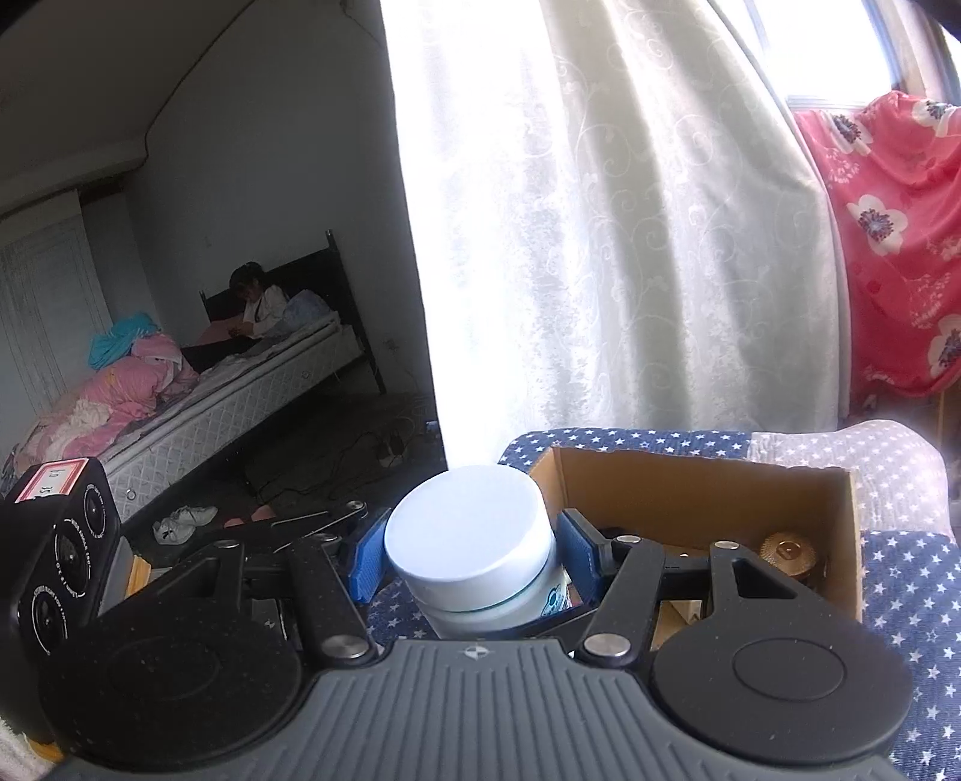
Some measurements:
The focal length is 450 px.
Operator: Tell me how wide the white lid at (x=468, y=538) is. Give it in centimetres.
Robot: 3.9 centimetres
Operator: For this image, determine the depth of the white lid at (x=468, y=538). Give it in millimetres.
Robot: 103 millimetres
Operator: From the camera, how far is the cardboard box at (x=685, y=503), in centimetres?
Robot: 38.5 centimetres
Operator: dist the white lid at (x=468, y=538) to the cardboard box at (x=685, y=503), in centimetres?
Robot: 35.1 centimetres
